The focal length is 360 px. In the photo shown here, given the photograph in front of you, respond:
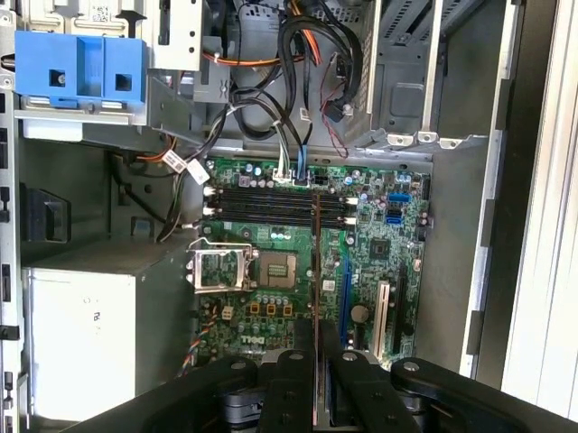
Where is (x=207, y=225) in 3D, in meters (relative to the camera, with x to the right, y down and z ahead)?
(-0.090, 0.005, 0.392)

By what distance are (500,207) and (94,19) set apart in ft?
0.95

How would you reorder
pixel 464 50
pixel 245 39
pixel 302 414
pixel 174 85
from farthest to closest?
pixel 245 39
pixel 464 50
pixel 174 85
pixel 302 414

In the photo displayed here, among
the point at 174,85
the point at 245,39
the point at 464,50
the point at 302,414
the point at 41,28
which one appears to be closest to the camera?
the point at 302,414

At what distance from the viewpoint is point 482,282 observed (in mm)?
239

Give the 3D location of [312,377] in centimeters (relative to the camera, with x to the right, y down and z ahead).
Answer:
(0.6, 4.4, 10.0)

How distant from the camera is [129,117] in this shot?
0.774 feet

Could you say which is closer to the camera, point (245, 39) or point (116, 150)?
point (116, 150)

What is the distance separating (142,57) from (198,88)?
0.363ft

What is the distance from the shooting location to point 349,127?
1.123 ft

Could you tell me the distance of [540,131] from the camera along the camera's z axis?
0.726 feet

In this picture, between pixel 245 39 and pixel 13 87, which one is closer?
pixel 13 87

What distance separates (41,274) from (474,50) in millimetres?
377

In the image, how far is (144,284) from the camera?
10.68 inches

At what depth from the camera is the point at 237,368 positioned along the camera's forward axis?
107mm

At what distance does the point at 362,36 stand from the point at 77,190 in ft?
0.94

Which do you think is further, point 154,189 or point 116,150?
point 154,189

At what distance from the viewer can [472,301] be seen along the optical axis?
0.792 ft

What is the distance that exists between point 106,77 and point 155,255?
152 millimetres

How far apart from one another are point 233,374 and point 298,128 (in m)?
0.31

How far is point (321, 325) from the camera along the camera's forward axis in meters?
0.15

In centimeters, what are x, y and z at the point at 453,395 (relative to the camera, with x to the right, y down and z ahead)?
(4.4, 4.7, 9.4)

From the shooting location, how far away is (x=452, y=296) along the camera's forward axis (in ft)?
0.97
